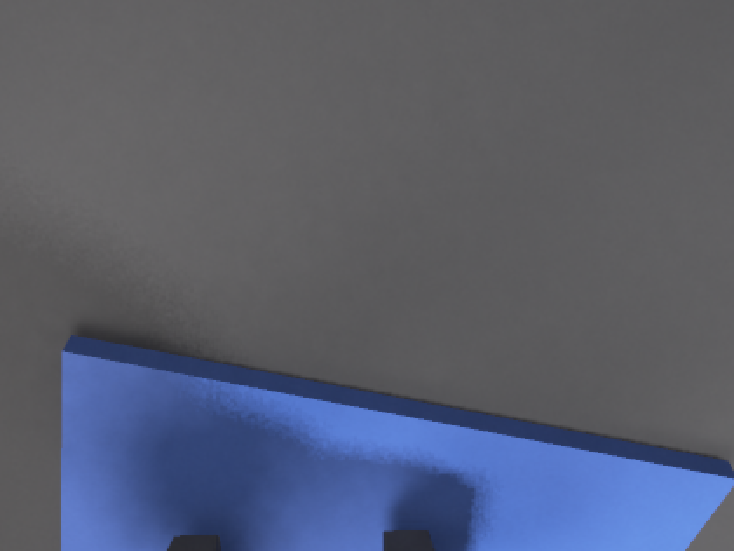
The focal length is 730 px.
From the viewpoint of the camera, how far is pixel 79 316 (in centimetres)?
9.9

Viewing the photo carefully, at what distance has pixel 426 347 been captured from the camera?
101mm

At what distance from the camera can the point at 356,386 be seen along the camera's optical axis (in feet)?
0.34

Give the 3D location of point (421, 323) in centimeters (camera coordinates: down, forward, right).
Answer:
(0.7, 9.9, 0.7)

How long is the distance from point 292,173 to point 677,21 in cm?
4.5

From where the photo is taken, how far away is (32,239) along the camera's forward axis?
0.09 meters

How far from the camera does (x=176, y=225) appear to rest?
0.301ft

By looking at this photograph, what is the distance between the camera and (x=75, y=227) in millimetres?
92

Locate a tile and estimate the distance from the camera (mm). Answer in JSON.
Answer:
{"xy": [328, 513], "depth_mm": 113}

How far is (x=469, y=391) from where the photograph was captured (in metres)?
0.10

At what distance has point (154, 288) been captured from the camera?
9.6 cm

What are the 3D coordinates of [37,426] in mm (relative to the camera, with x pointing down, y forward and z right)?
(23, 109, -50)
